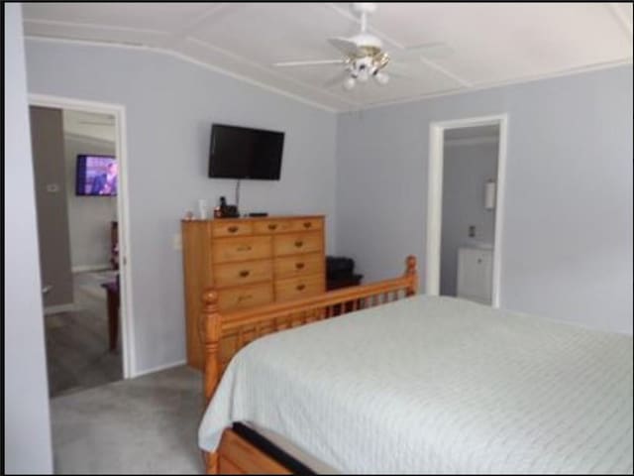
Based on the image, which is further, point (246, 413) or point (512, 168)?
point (512, 168)

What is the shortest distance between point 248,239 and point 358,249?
1537mm

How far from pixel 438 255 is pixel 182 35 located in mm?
2752

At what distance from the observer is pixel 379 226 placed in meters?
4.36

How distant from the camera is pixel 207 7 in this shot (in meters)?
2.47

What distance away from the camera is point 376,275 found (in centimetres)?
445

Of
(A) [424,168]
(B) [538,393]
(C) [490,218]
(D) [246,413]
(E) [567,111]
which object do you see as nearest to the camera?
(B) [538,393]

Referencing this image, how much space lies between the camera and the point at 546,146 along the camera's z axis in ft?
10.4

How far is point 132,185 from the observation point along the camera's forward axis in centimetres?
320

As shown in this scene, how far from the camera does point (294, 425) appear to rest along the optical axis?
1563 mm

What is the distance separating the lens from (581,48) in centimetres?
265

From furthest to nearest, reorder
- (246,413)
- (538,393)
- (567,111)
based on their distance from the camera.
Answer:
(567,111), (246,413), (538,393)

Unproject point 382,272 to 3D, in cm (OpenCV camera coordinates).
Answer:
(67, 35, 438)

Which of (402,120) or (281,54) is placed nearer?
(281,54)

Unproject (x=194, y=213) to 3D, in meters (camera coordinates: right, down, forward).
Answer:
(-1.01, -0.20, 3.57)

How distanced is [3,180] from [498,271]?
325cm

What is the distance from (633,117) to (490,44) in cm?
104

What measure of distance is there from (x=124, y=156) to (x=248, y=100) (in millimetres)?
1233

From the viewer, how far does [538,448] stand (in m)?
1.08

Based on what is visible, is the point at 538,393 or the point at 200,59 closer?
the point at 538,393

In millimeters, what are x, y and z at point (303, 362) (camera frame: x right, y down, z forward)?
(-52, 479, 1673)

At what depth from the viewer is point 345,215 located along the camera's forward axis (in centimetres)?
467

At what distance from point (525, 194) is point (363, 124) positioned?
5.87 ft
